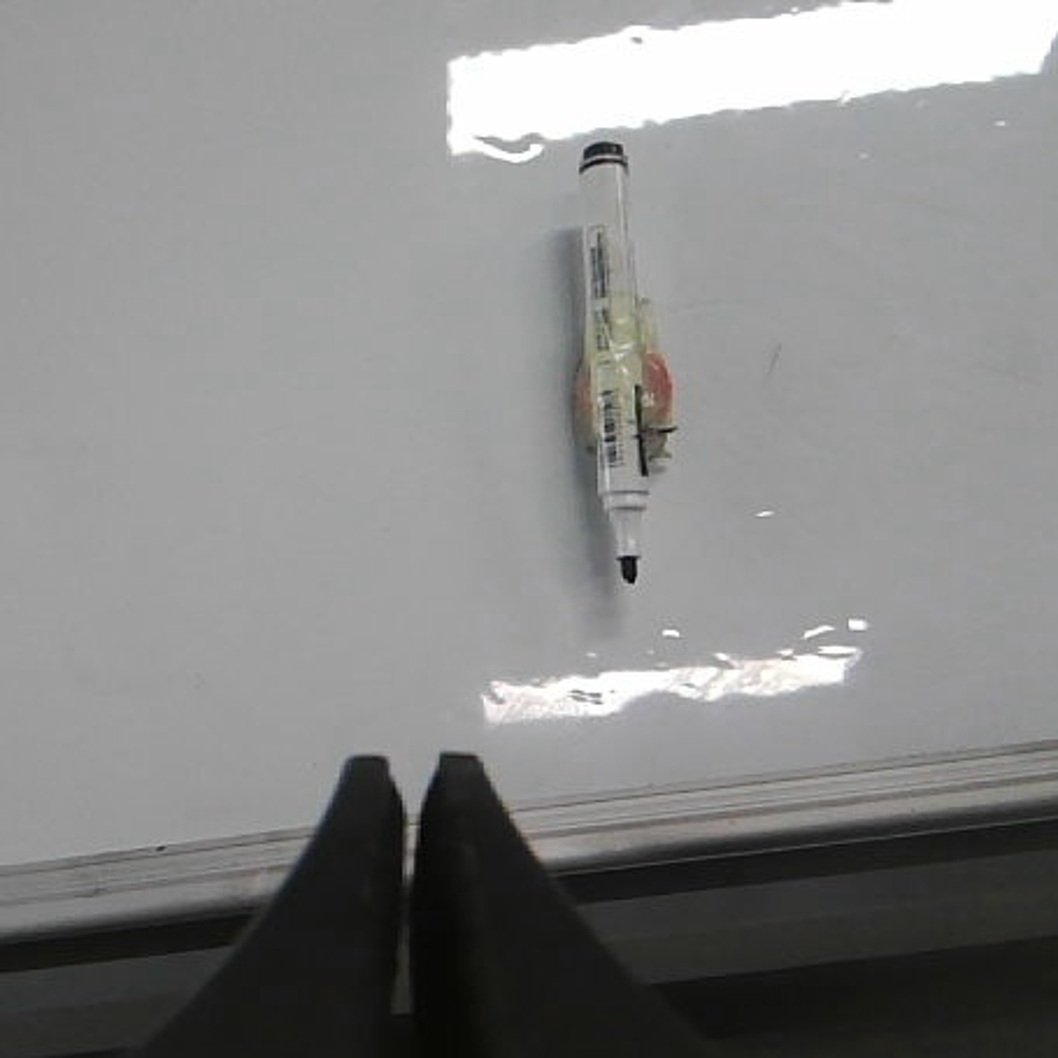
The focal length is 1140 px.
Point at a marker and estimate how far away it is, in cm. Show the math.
Pixel: (612, 308)
Edges: (604, 142), (624, 579)
Span in the image = √((624 − 604)² + (579 − 142)²) = 437 px
Physical span ≈ 13.5 cm
Depth = focal length × physical span ÷ span in the image = 1140 × 13.5 ÷ 437 = 35.2 cm
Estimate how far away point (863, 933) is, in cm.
35.7
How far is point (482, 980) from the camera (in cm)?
7.5
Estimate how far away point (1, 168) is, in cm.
38.9
